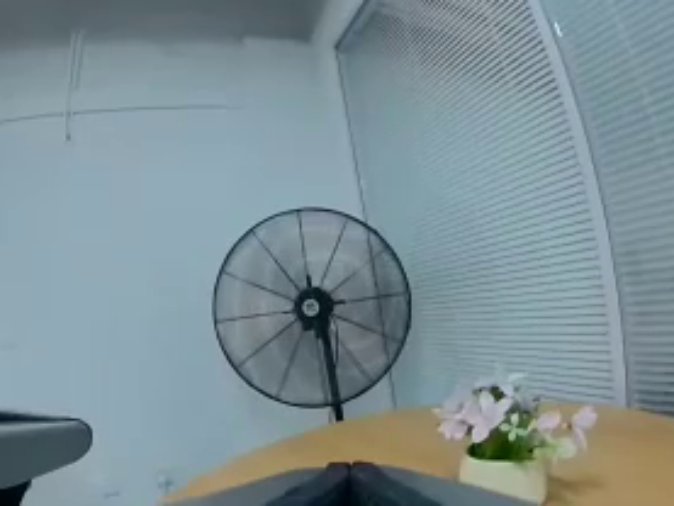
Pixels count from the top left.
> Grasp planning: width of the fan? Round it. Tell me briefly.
Roughly 30 in.
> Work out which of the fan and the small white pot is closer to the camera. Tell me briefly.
The small white pot is nearer.
